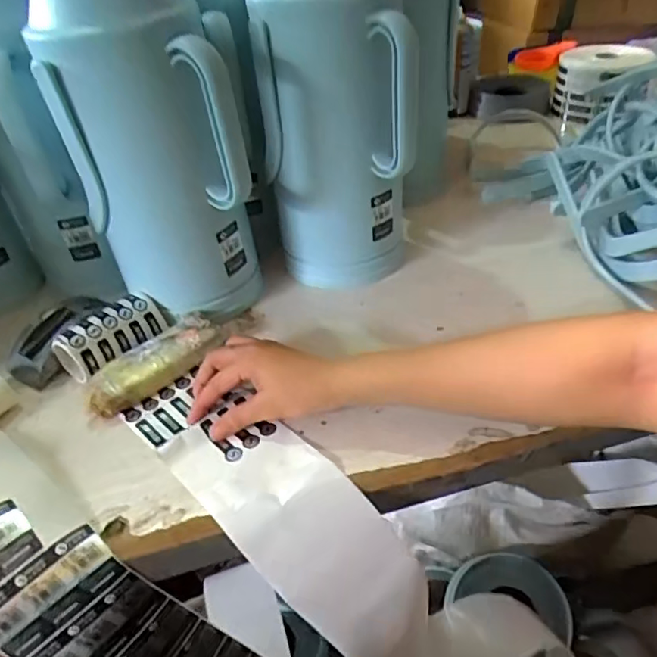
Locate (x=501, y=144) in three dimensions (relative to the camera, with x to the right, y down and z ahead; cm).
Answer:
(29.8, -31.8, 93.2)

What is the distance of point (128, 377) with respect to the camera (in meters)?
0.514

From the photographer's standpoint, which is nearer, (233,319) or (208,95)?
(208,95)

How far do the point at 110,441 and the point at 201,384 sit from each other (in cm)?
9.5

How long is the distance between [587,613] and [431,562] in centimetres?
23.0

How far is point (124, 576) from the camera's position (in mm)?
416

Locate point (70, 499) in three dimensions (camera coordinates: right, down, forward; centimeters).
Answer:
(-21.0, 13.9, 44.1)

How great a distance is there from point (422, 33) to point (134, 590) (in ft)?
2.624

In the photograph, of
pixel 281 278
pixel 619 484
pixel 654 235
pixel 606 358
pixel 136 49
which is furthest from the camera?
pixel 619 484

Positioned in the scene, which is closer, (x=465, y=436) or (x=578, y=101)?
(x=465, y=436)

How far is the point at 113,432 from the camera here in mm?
495

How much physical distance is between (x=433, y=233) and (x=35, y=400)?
507 millimetres

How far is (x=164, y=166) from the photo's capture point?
504 mm

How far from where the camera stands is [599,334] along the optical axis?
0.368 meters

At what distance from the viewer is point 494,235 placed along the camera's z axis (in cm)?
70.5

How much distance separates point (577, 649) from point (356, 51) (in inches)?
29.95

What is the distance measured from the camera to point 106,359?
538 mm

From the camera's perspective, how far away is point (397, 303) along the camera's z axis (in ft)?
1.991

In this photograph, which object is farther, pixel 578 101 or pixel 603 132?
pixel 578 101

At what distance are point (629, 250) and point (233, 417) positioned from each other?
1.453 feet

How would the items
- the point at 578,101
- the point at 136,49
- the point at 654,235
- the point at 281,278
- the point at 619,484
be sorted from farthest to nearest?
the point at 578,101, the point at 619,484, the point at 281,278, the point at 654,235, the point at 136,49

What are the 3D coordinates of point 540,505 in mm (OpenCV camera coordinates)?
(290, 244, 742)

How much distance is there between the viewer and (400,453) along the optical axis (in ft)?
1.491
